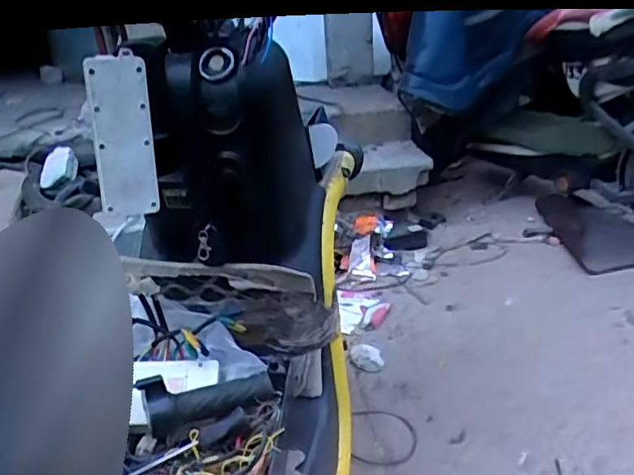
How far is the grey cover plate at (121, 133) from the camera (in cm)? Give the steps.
Edge pixels: (112, 55), (133, 216)
True size: about 16.8 cm
Size in pixels = sqrt((133 - 112)^2 + (216 - 55)^2) = 162 px
Focal length: about 600 px
Depth = focal length * true size / size in pixels = 600 * 16.8 / 162 = 62.2 cm
